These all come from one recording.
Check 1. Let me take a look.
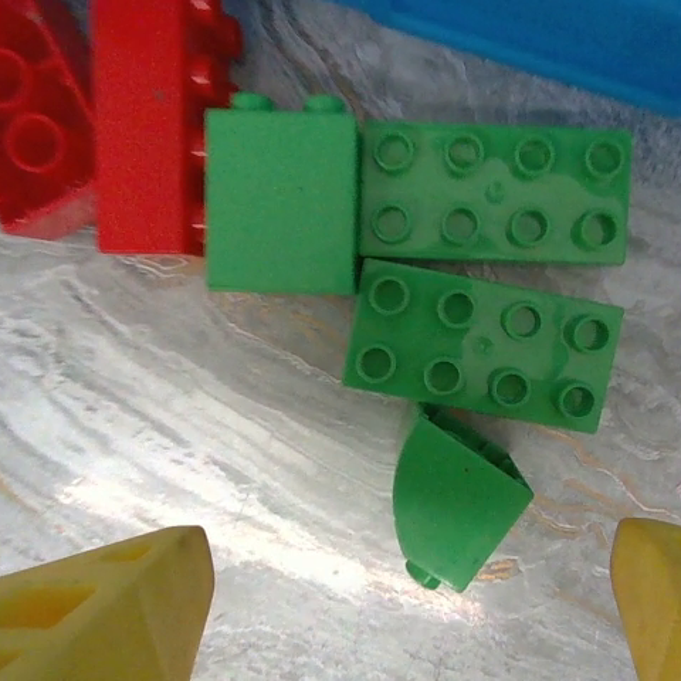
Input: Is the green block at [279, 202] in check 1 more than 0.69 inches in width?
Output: Yep
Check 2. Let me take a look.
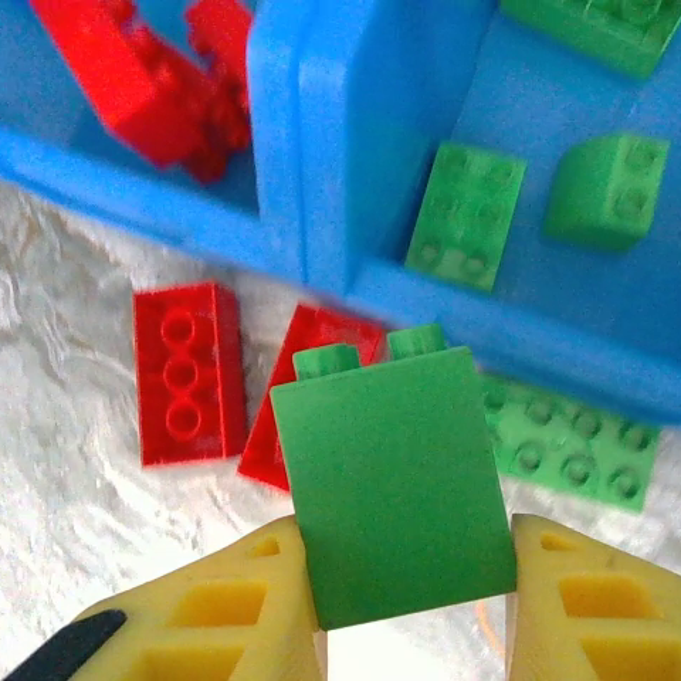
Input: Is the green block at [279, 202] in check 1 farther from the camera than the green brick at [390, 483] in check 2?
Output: Yep
